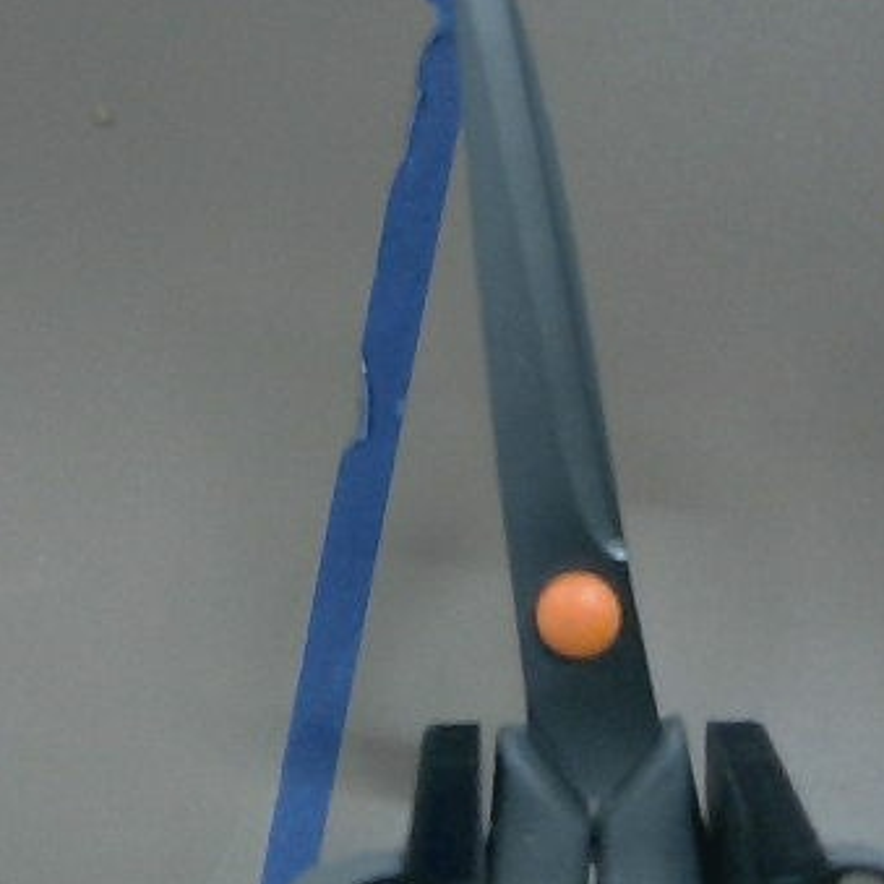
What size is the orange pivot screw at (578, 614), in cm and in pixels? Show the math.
Real size ≈ 1.0 cm
Edge pixels: (578, 572), (578, 658)
Apparent size = 658 − 572 = 86 px
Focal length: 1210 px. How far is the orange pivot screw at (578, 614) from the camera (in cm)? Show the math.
Distance from the camera = focal length × real size / apparent size = 1210 × 1.0 / 86 = 14.1 cm
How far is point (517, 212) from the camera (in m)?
0.154
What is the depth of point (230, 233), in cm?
21.6
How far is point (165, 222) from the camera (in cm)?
21.6
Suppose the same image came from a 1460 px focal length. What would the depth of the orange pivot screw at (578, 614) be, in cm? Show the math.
Distance from the camera = focal length × real size / apparent size = 1460 × 1.0 / 86 = 17.0 cm
